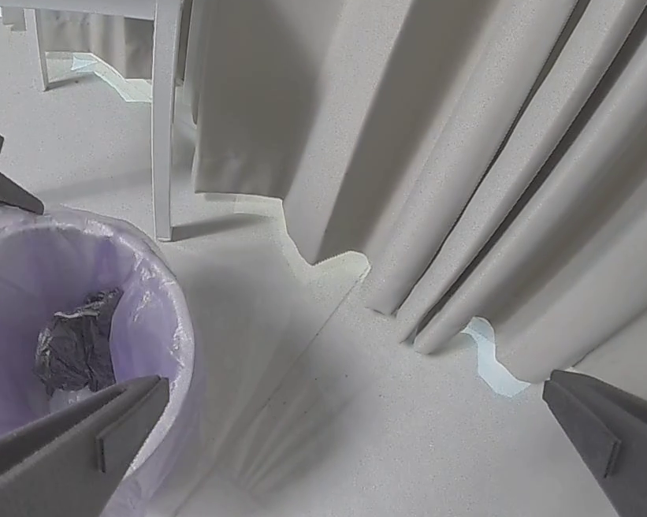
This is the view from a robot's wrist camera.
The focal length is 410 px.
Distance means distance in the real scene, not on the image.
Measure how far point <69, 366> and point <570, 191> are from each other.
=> about 489 mm
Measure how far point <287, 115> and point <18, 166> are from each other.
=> about 492 mm
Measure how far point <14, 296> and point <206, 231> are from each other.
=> about 348 mm
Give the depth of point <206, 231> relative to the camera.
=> about 653 mm
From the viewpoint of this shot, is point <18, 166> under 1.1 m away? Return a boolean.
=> true
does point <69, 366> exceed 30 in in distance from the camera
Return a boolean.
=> false
